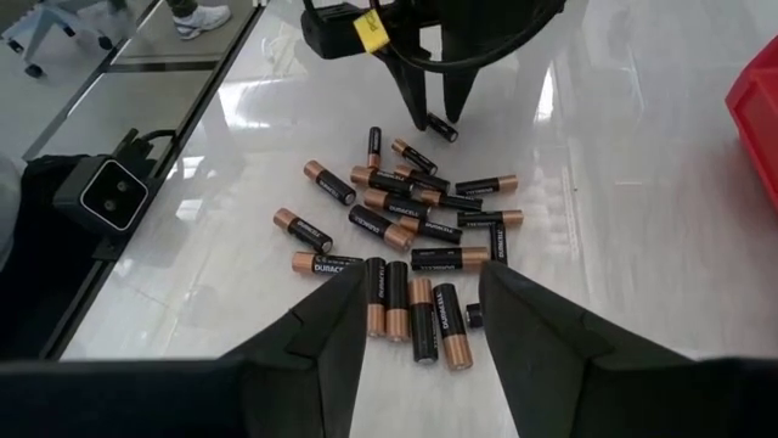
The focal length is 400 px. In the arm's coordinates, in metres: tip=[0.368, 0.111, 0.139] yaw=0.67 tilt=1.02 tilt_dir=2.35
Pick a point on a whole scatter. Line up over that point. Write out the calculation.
Whole scatter: pixel (407, 237)
Going straight down, the gripper lands at: (449, 396)
Error right in the picture ≈ -0.018 m
Error up in the picture ≈ 0.095 m
Picture right, in the arm's axes = (cos(yaw), sin(yaw)) = (cos(0.67), sin(0.67)) = (0.784, 0.621)
Picture up, in the arm's axes = (-sin(yaw), cos(yaw)) = (-0.621, 0.784)
Move = error right × picture right + error up × picture up = -0.018 × (0.784, 0.621) + 0.095 × (-0.621, 0.784) = (-0.073, 0.063) m
Target = tip + move = (0.368, 0.111) + (-0.073, 0.063) = (0.295, 0.174) m
Distance to move = √((-0.073)² + 0.063²) = 0.096 m
Lined up already (within 0.02 m)? 0.096 ≥ 0.02, so no
